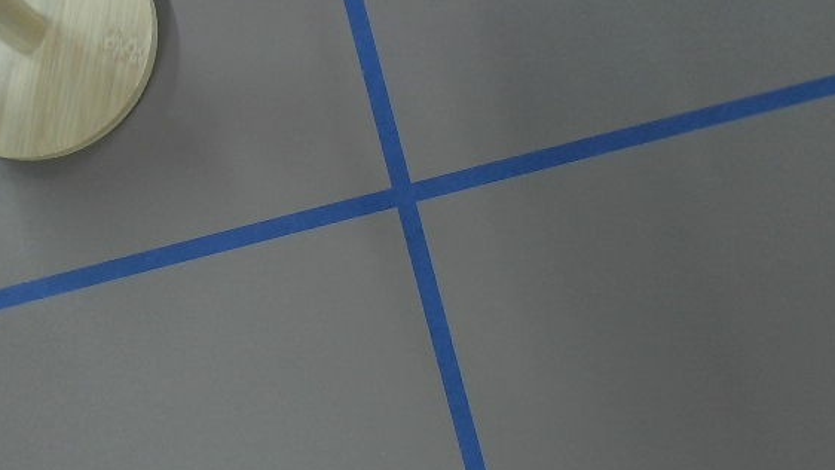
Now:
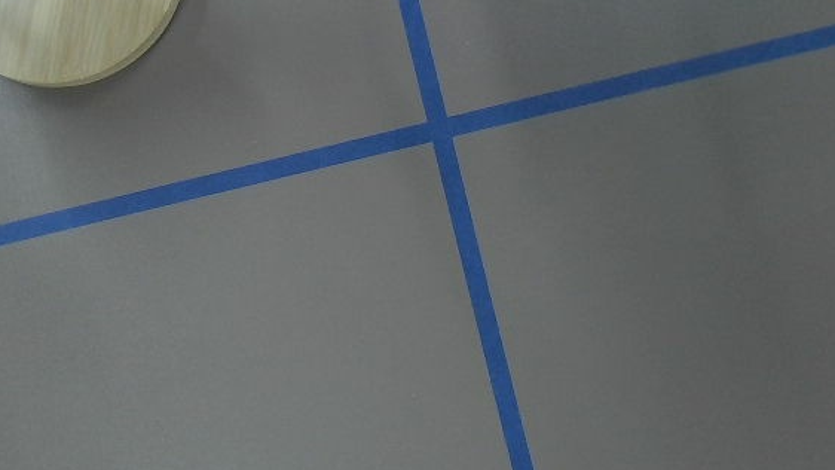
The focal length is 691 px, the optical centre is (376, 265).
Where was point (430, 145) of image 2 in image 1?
[394, 210]
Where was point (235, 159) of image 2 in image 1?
[207, 227]
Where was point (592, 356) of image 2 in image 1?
[554, 411]
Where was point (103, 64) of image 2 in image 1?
[76, 138]
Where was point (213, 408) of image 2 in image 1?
[188, 469]
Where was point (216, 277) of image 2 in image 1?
[189, 341]
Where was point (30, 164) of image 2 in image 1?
[6, 234]
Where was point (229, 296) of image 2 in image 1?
[203, 360]
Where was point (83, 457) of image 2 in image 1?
out of view
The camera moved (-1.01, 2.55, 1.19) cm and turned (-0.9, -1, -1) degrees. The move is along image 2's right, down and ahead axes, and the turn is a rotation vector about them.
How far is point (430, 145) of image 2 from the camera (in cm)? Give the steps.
Match in image 1: (394, 210)
Lens distortion: small
With the camera's turn undone = (394, 210) rotated by (0.9, 1, 1) degrees = (407, 199)
Disparity in y = 199 − 145 = 54 px
Pixels from centre = 199 − 265 = -66 px
Depth = (focal length × move down − pixels from centre × move ahead) / disparity = (691 × 2.55 − (-66) × 1.19) / 54 = (1762.05 − (-78.54)) / 54 = 1840.59 / 54 = 34.1 cm
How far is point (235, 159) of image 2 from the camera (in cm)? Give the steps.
Match in image 1: (207, 227)
Lens distortion: small
With the camera's turn undone = (207, 227) rotated by (0.9, 1, 1) degrees = (220, 213)
Disparity in y = 213 − 159 = 54 px
Pixels from centre = 213 − 265 = -52 px
Depth = (focal length × move down − pixels from centre × move ahead) / disparity = (691 × 2.55 − (-52) × 1.19) / 54 = (1762.05 − (-61.88)) / 54 = 1823.93 / 54 = 33.8 cm
